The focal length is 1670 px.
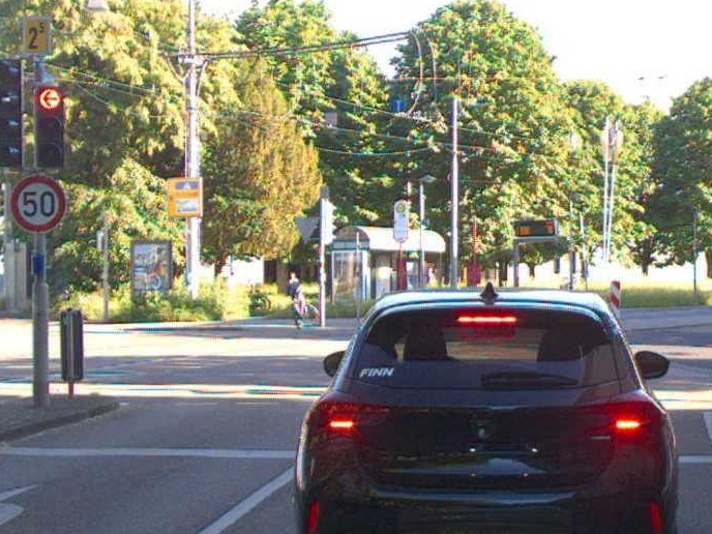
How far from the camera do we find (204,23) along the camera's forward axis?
203 ft

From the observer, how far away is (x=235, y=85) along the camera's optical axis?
64452mm

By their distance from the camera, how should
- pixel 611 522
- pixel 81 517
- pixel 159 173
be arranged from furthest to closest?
pixel 159 173 → pixel 81 517 → pixel 611 522

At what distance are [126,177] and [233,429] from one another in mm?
45069

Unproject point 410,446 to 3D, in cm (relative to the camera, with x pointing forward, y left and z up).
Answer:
(703, -23, -72)

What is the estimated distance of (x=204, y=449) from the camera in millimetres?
14587

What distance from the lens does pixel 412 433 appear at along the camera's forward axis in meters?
6.92

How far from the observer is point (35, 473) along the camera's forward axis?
519 inches

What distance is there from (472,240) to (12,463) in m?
61.9

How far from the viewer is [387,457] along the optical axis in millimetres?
6940

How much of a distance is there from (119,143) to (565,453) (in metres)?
54.8

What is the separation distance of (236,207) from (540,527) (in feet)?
186

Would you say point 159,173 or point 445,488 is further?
point 159,173

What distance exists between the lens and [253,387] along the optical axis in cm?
2261

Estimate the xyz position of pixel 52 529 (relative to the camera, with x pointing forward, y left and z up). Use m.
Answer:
(10.21, 1.79, -1.49)

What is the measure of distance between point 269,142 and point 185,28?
5312 millimetres

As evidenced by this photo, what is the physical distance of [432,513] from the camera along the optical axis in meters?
6.90

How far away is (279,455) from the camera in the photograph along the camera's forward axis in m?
14.2

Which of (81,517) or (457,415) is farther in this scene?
(81,517)

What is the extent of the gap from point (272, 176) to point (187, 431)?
47148 millimetres

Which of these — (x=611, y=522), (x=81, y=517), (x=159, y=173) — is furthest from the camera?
(x=159, y=173)

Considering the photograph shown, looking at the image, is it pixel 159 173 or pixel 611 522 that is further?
pixel 159 173

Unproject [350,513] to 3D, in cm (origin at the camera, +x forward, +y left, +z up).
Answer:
(708, 2, -99)
